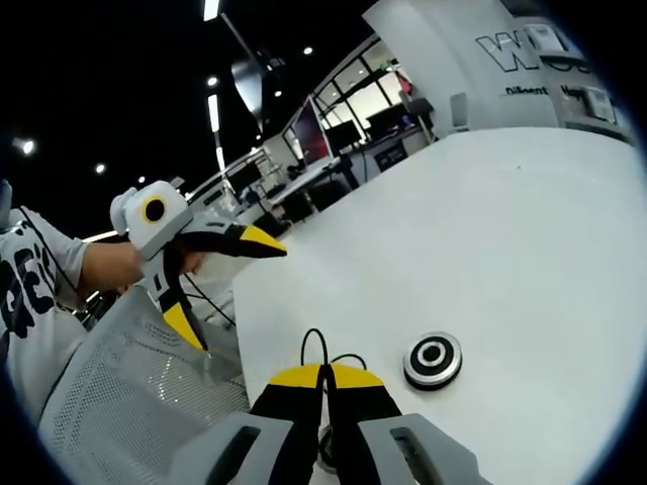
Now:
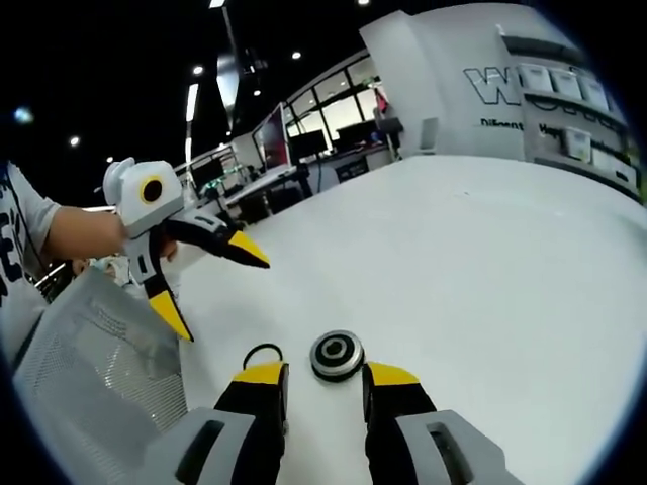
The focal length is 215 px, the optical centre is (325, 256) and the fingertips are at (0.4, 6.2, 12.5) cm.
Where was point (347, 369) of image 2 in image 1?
[446, 377]
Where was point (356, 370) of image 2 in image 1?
[453, 377]
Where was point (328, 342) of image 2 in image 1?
[424, 346]
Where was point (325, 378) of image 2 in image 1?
[420, 387]
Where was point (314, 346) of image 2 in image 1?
[408, 351]
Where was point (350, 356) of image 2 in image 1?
[449, 362]
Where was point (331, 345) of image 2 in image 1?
[427, 350]
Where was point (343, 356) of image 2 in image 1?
[441, 362]
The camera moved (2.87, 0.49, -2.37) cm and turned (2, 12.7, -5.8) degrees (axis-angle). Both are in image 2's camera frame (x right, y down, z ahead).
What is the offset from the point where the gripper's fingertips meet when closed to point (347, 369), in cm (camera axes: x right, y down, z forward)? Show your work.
Match in image 1: (446, 377)
Lens distortion: too large to triangulate
Depth ≈ 13.9 cm
Right of the camera ≈ 1.6 cm
Down from the camera ≈ 8.1 cm
Offset = (right, down, depth) - fingertips = (1.6, 8.1, 13.9) - (0.4, 6.2, 12.5) = (1.2, 1.9, 1.4) cm
Between the fingers? no
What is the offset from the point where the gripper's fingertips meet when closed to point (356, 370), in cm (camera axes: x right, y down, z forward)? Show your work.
Match in image 1: (453, 377)
Lens distortion: too large to triangulate
Depth ≈ 14.4 cm
Right of the camera ≈ 2.3 cm
Down from the camera ≈ 8.5 cm
Offset = (right, down, depth) - fingertips = (2.3, 8.5, 14.4) - (0.4, 6.2, 12.5) = (1.9, 2.3, 1.9) cm
Between the fingers? no
